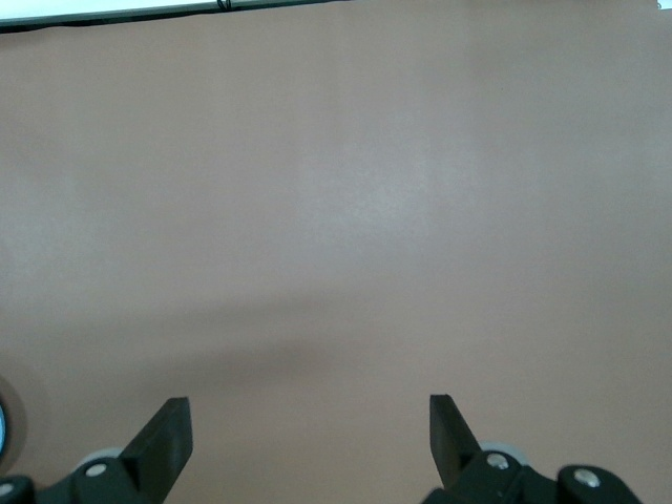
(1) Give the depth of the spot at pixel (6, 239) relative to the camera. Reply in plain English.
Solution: The spot at pixel (6, 239) appears at a camera distance of 59.3 cm.
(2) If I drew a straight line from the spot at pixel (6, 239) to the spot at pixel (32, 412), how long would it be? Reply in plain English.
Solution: The spot at pixel (6, 239) and the spot at pixel (32, 412) are 25.9 cm apart.
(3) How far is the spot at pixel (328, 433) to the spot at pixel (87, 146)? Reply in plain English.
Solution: Taking depth into account, the spot at pixel (328, 433) and the spot at pixel (87, 146) are 55.7 cm apart.
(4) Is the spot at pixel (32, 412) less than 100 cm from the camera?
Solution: yes
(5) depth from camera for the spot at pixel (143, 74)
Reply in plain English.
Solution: The spot at pixel (143, 74) appears at a camera distance of 59.3 cm.
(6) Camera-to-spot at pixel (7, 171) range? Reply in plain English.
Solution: The spot at pixel (7, 171) lies at roughly 58.9 cm from the camera.
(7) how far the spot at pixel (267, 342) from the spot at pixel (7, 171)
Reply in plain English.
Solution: Going straight from the spot at pixel (267, 342) to the spot at pixel (7, 171) covers 45.5 cm.
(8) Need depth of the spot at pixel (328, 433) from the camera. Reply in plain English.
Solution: Along the camera's viewing axis, the spot at pixel (328, 433) is 61.5 cm out.
